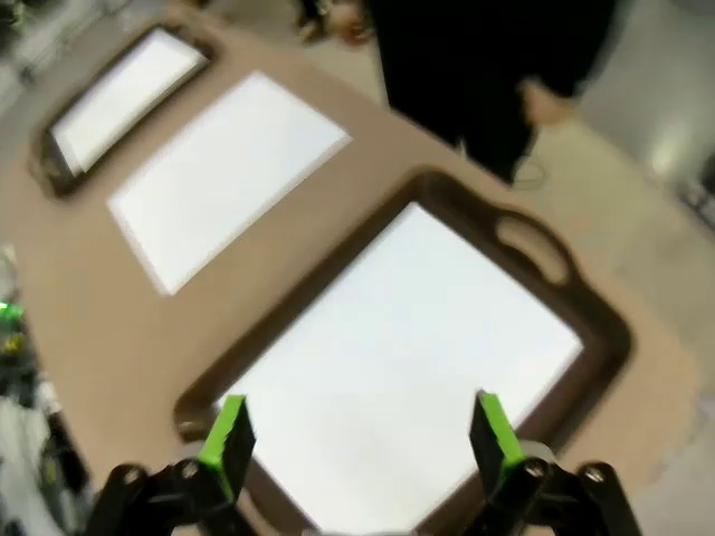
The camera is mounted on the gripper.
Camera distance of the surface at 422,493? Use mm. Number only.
328
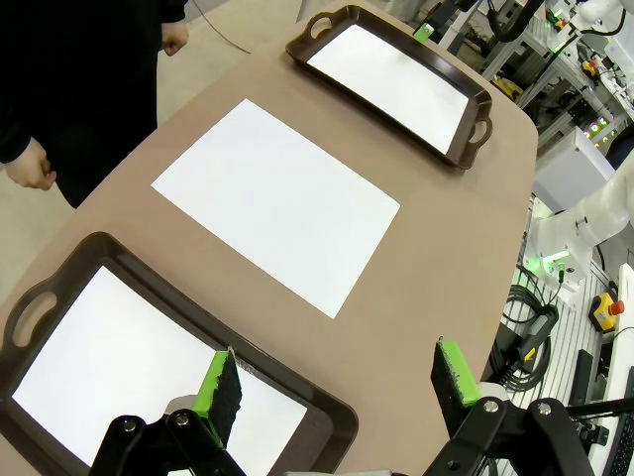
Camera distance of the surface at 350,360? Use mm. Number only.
430
